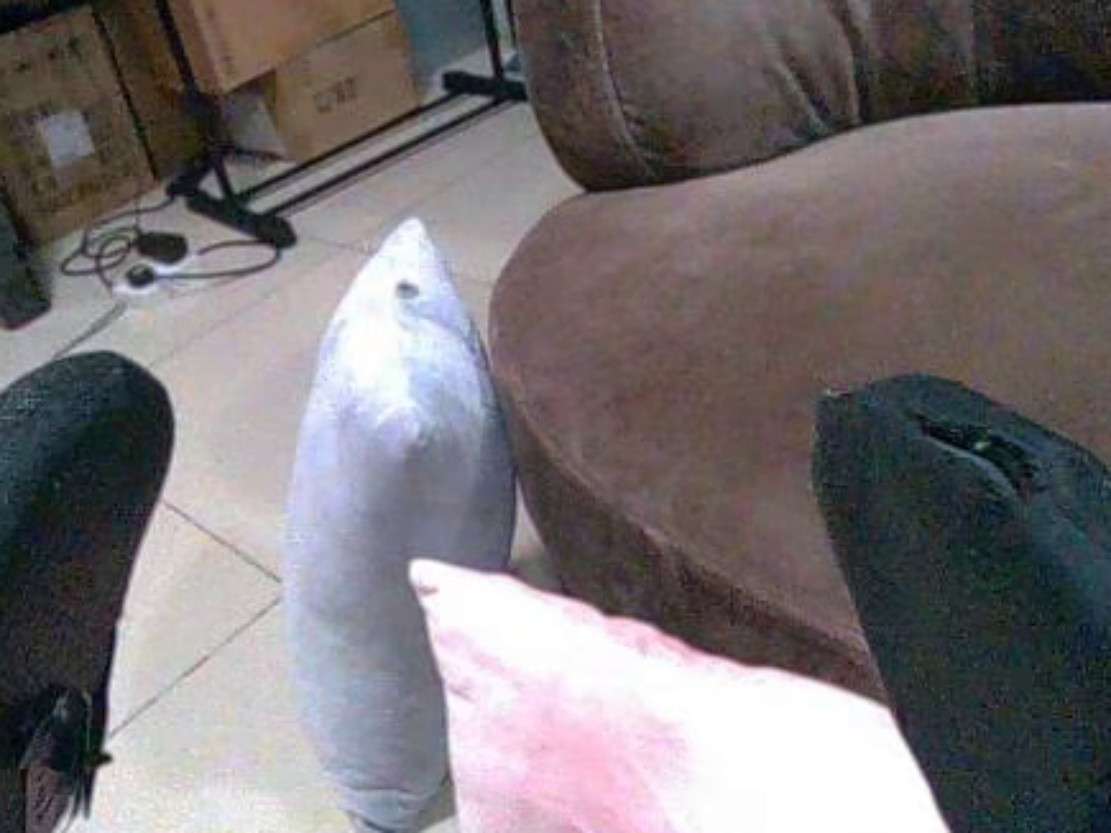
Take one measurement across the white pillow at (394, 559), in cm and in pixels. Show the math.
Real span ≈ 44.6 cm
Endpoints: (356, 827), (438, 253)
Span in the image = √((438 - 356)² + (827 - 253)²) = 580 px
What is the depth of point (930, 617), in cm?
8.2
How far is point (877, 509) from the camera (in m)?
0.09
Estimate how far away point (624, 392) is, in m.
0.55
